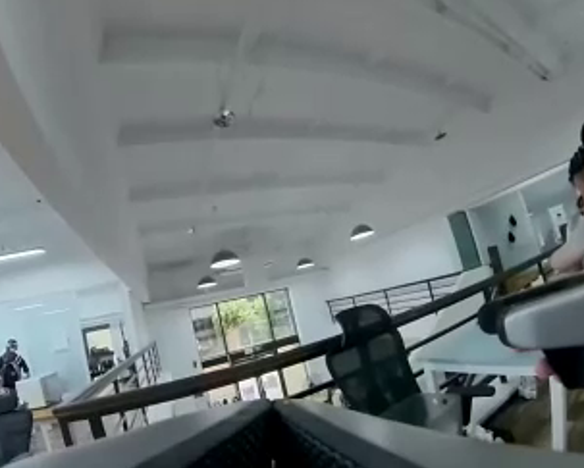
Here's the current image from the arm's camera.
Q: How far into the scene is pixel 166,291, counting from the camera? Answer in feet. Format: JSON
A: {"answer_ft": 27}
Q: Find which of pixel 432,234 and pixel 247,128 lies farther from the camera. Format: JSON
A: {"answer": "pixel 432,234"}
Q: Range to pixel 399,168? Answer in feet. Format: JSON
A: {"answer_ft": 23}
